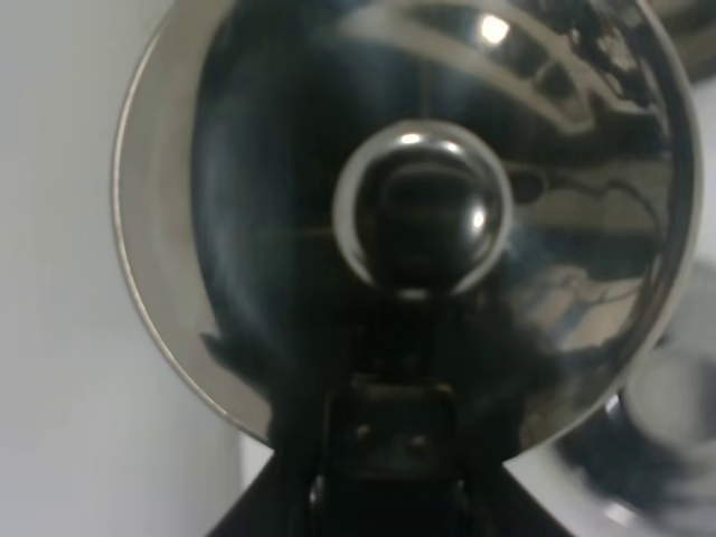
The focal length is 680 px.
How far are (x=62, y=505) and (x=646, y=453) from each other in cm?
28.2

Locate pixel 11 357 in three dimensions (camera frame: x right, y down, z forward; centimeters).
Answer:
(-17.5, 4.2, 34.0)

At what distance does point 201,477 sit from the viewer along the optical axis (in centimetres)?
40.3

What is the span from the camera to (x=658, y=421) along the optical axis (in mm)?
249

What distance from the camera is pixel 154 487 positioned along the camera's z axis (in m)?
0.387

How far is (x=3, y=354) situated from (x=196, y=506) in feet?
0.463

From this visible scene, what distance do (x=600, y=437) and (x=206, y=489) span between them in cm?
24.2

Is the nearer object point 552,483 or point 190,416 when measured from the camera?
point 552,483

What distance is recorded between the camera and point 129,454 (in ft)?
1.232

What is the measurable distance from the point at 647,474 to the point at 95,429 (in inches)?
10.65

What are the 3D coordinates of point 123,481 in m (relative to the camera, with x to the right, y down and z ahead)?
(-0.131, 0.114, 0.374)

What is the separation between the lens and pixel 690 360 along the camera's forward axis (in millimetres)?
238

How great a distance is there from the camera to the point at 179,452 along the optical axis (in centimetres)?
39.4

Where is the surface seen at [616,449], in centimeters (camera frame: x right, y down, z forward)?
(9.6, 6.7, 25.9)

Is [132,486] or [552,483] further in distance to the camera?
[132,486]

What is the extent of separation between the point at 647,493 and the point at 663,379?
4.6cm

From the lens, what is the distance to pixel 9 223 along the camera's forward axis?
34.2cm

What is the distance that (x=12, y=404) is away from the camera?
1.115 feet

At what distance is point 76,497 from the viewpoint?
356 mm

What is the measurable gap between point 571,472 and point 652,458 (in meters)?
0.033
